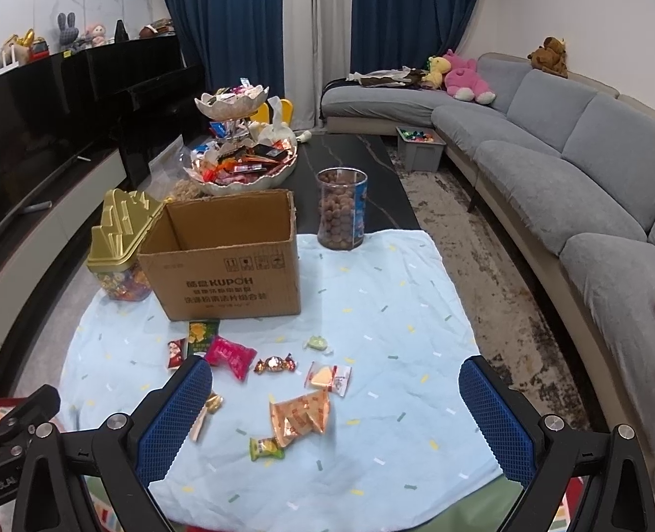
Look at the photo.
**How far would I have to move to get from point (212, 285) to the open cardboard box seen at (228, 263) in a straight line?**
Somewhere around 0.052 m.

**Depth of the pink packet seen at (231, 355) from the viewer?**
About 0.399 m.

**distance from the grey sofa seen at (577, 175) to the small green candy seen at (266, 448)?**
Around 1.506 m, point to point.

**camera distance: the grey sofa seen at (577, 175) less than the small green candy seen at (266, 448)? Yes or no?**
no

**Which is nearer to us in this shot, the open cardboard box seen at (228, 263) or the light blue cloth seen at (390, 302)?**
The open cardboard box, it seems.

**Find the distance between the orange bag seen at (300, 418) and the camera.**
0.326 m.

